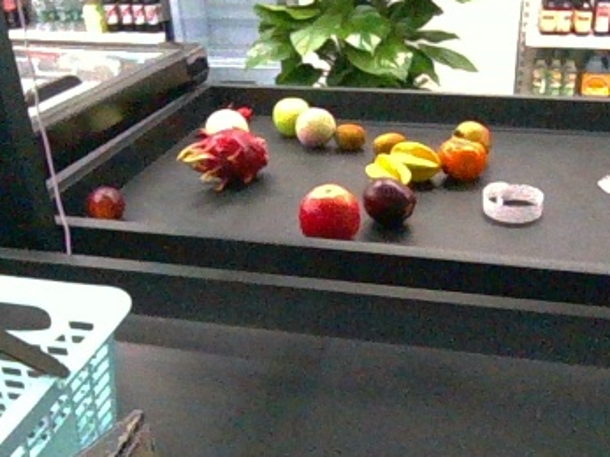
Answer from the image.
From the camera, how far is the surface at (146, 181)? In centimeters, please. Close to 136.2 centimeters.
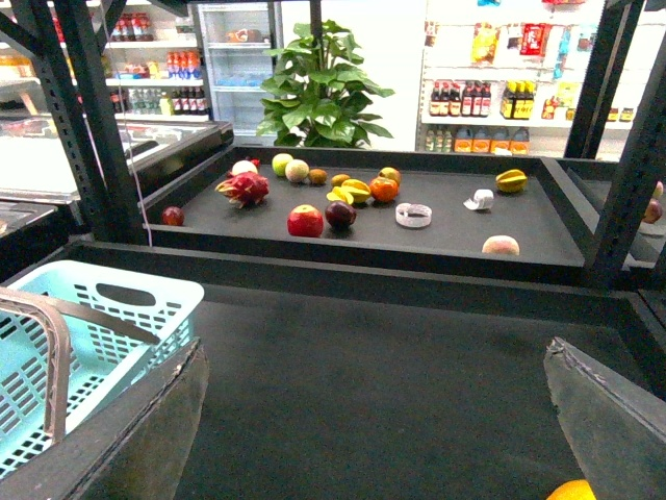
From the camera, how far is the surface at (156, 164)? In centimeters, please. Close to 125.1 centimeters.
